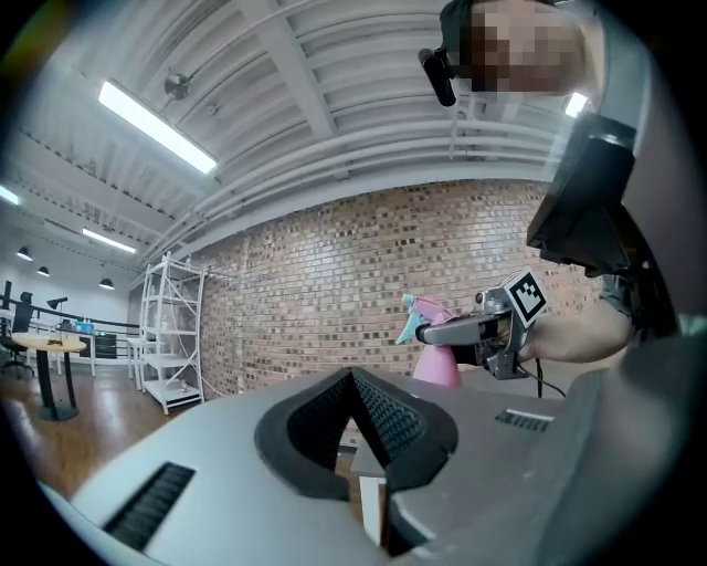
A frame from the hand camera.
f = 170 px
pixel (449,179) compared to the bottle at (439,362), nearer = bottle at (439,362)
pixel (215,195) compared to pixel (393,308), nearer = pixel (393,308)
distance camera to pixel (341,280) (meters) = 1.4
direct distance the bottle at (439,362)–pixel (276,321) (meters) = 1.6
pixel (456,195) distance from lens (meters) = 1.3
depth reading for pixel (276,321) (meters) = 1.5
pixel (266,352) z distance from camera (meters) = 1.5
